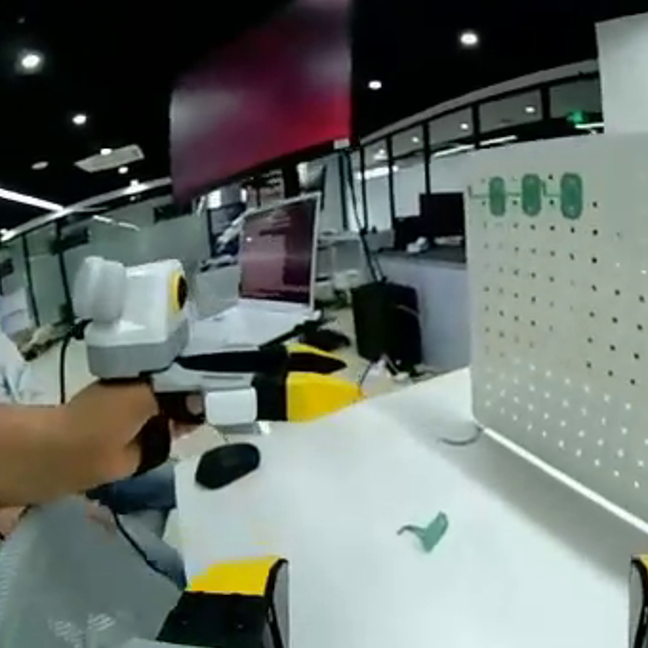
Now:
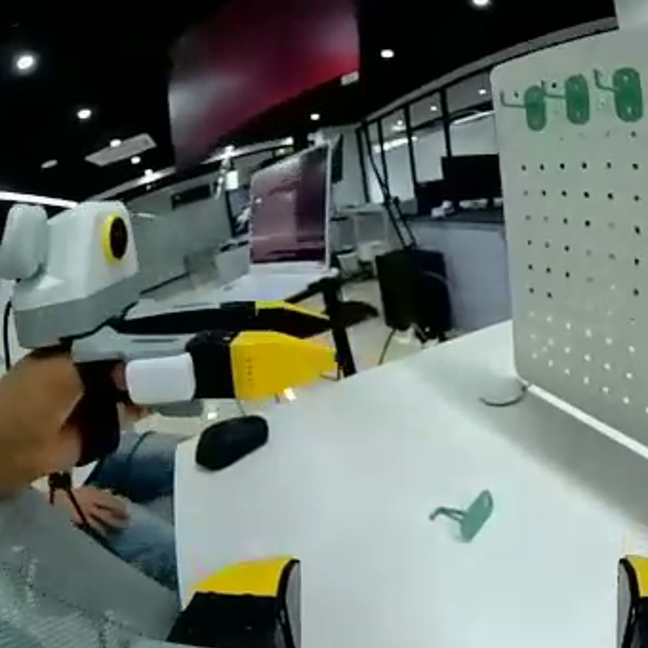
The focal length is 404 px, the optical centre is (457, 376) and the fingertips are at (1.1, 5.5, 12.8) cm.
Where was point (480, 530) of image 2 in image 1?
[436, 546]
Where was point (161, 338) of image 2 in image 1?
[227, 375]
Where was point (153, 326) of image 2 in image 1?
[209, 363]
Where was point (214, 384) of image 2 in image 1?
[271, 411]
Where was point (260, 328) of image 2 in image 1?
[300, 370]
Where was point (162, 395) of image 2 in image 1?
[230, 419]
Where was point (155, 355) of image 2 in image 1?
[228, 389]
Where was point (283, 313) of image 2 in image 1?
[309, 356]
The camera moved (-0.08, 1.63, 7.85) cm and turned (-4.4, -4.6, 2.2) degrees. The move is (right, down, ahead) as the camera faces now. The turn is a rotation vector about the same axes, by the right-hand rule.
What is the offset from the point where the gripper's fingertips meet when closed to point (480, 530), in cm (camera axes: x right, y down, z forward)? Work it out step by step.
Match in image 1: (436, 546)
Lens distortion: too large to triangulate
Depth by eye ~ 29.9 cm
Right of the camera ~ 1.8 cm
Down from the camera ~ 12.0 cm
Offset = (right, down, depth) - fingertips = (1.8, 12.0, 29.9) - (1.1, 5.5, 12.8) = (0.7, 6.5, 17.1) cm
Between the fingers? no
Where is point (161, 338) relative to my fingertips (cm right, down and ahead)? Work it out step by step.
Match in image 1: (227, 375)
Lens distortion: too large to triangulate
Depth by eye ~ 15.2 cm
Right of the camera ~ -14.0 cm
Down from the camera ~ -1.8 cm
Offset = (right, down, depth) - fingertips = (-14.0, -1.8, 15.2) - (1.1, 5.5, 12.8) = (-15.1, -7.3, 2.4) cm
Between the fingers? no
